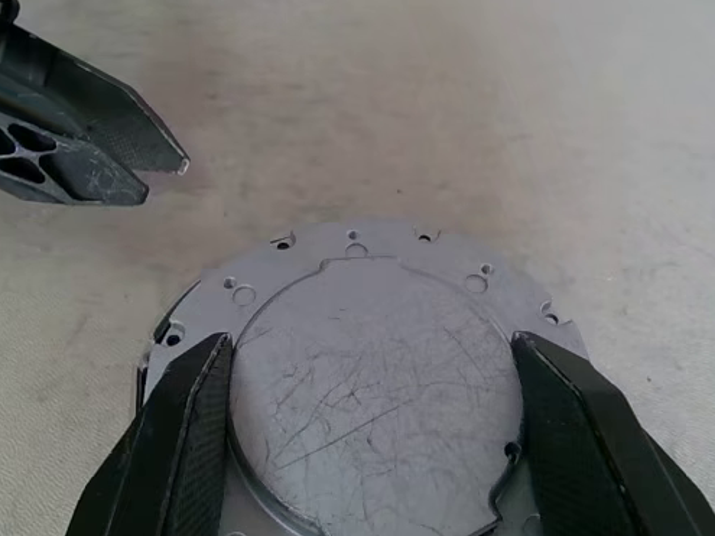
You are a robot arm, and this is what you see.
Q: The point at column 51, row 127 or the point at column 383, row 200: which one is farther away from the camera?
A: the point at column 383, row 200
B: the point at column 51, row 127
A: A
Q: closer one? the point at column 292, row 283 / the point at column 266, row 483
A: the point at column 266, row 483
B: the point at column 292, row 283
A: A
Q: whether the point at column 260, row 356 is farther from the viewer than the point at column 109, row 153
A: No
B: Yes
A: A
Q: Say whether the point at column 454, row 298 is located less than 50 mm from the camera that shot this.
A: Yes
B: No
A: B
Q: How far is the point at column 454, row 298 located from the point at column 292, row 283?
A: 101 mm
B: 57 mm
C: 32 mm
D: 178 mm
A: C
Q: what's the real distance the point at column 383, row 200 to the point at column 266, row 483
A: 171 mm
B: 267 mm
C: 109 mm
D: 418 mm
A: C
